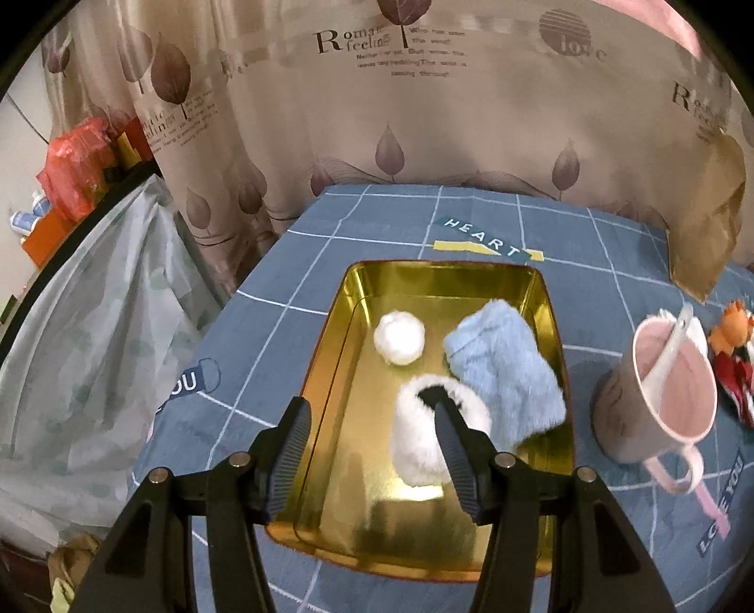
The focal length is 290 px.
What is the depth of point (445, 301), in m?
0.273
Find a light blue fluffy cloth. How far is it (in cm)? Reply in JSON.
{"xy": [507, 373], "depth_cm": 17.9}
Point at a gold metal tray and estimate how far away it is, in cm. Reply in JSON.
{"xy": [330, 330], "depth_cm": 22.6}
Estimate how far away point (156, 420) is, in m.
0.231
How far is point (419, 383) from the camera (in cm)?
17.3
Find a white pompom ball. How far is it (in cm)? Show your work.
Location: (399, 337)
Edge pixels: (396, 365), (402, 311)
Span in the image = √((402 − 396)² + (365 − 311)²) = 54 px
Actual span ≈ 4.3 cm
Depth = focal length × actual span / span in the image = 290 × 4.3 / 54 = 23.1 cm
